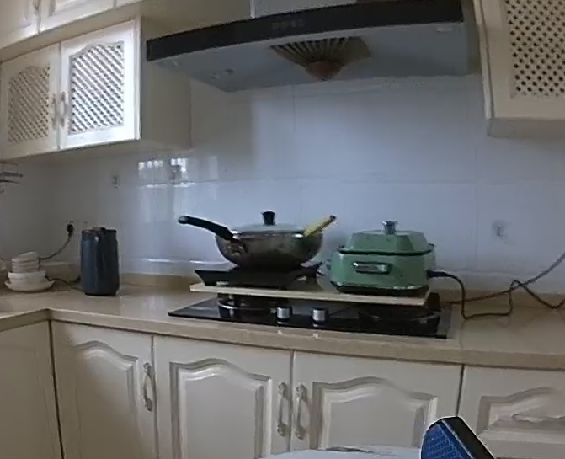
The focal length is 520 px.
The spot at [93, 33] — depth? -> 1.70 m.
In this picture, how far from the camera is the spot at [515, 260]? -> 1.50 m.
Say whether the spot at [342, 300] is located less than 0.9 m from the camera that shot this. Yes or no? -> No.
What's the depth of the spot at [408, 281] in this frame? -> 1.21 m.
